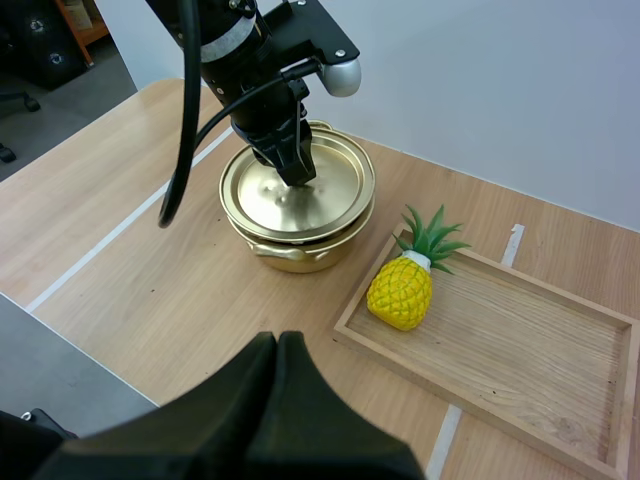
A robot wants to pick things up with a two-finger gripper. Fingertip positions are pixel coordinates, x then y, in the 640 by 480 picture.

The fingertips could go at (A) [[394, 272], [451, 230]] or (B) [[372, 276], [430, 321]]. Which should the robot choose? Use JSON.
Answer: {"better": "B", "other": "finger_hits_object"}

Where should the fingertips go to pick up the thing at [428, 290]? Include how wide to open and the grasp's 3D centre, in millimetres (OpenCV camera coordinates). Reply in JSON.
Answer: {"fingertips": [[383, 249], [447, 284]], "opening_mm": 76, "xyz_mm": [96, 25, 410]}

